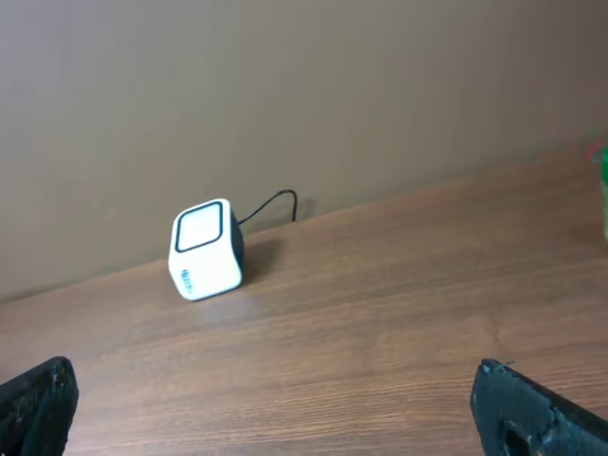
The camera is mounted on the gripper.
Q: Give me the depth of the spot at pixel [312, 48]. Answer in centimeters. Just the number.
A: 55.6
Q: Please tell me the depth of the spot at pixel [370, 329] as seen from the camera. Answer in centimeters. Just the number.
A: 38.3
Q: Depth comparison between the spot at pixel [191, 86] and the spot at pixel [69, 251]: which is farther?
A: spot at pixel [69, 251]
